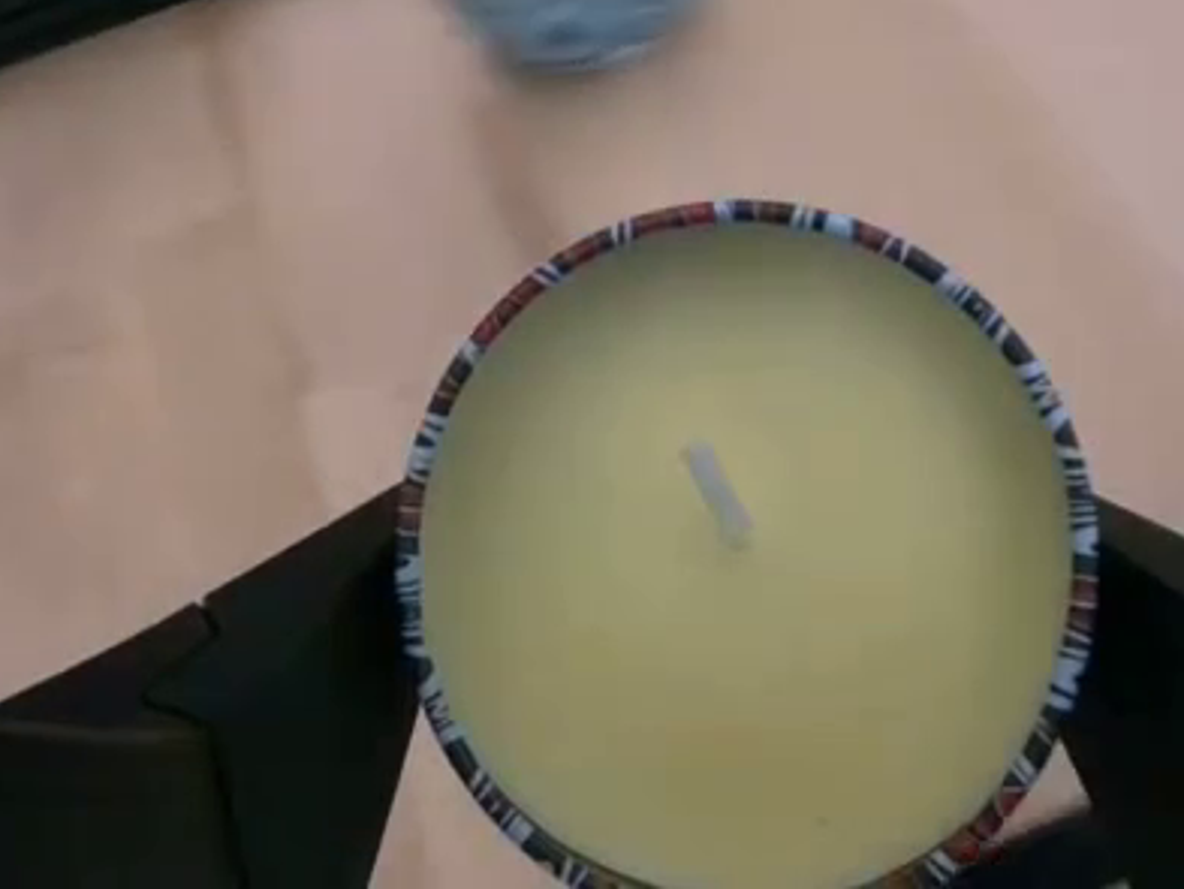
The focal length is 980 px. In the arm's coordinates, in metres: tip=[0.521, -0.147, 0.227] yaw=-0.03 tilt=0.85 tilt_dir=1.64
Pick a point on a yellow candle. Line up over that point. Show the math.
Yellow candle: at (742, 546)
Where the gripper would land: (715, 520)
Error right in the picture ~ 0.002 m
Error up in the picture ~ -0.010 m
Picture right, in the arm's axes = (cos(yaw), sin(yaw)) = (cos(-0.03), sin(-0.03)) = (1.000, -0.030)
Picture up, in the arm's axes = (-sin(yaw), cos(yaw)) = (0.030, 1.000)
Move = error right * picture right + error up * picture up = 0.002 * (1.000, -0.030) + (-0.010) * (0.030, 1.000) = (0.002, -0.010) m
Target = tip + move = (0.521, -0.147) + (0.002, -0.010) = (0.523, -0.157) m
Distance to move = sqrt(0.002**2 + (-0.010)**2) = 0.010 m
Already lined up (within 0.02 m)? 0.010 < 0.02, so yes
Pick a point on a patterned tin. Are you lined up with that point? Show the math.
Patterned tin: at (1077, 637)
Where the gripper would land: (715, 520)
Error right in the picture ~ 0.029 m
Error up in the picture ~ -0.018 m
Picture right, in the arm's axes = (cos(yaw), sin(yaw)) = (cos(-0.03), sin(-0.03)) = (1.000, -0.030)
Picture up, in the arm's axes = (-sin(yaw), cos(yaw)) = (0.030, 1.000)
Move = error right * picture right + error up * picture up = 0.029 * (1.000, -0.030) + (-0.018) * (0.030, 1.000) = (0.028, -0.019) m
Target = tip + move = (0.521, -0.147) + (0.028, -0.019) = (0.549, -0.166) m
Distance to move = sqrt(0.028**2 + (-0.019)**2) = 0.034 m
Lined up (within 0.02 m)? 0.034 >= 0.02, so no
